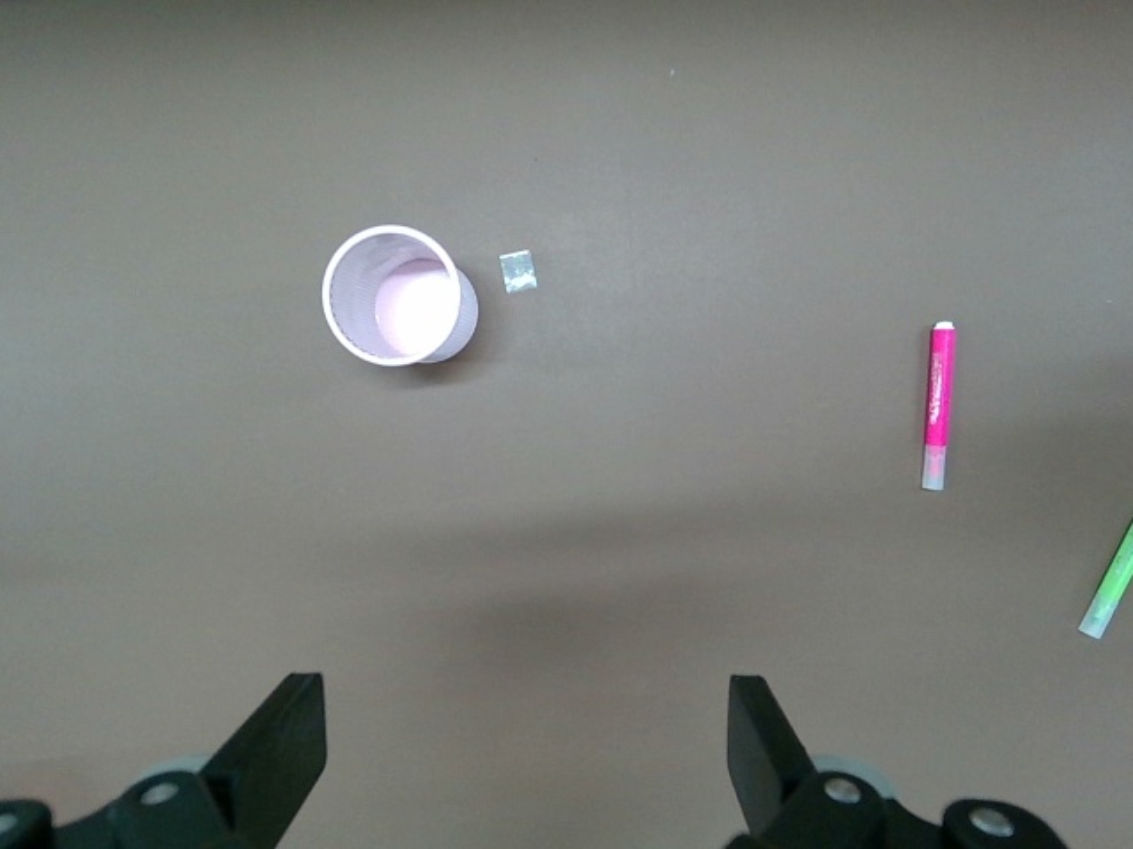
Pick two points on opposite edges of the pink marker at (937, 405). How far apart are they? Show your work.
Actual span ≈ 13.0 cm
Endpoints: (932, 488), (944, 322)
Span in pixels = sqrt((944 - 932)^2 + (488 - 322)^2) = 166 px
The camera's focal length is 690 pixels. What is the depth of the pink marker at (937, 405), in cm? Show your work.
Depth = focal length * actual span / span in pixels = 690 * 13.0 / 166 = 54.0 cm
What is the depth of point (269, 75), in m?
0.516
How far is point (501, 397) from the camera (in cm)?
54.0
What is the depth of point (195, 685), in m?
0.562
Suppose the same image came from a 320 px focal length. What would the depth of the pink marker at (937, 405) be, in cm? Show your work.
Depth = focal length * actual span / span in pixels = 320 * 13.0 / 166 = 25.1 cm
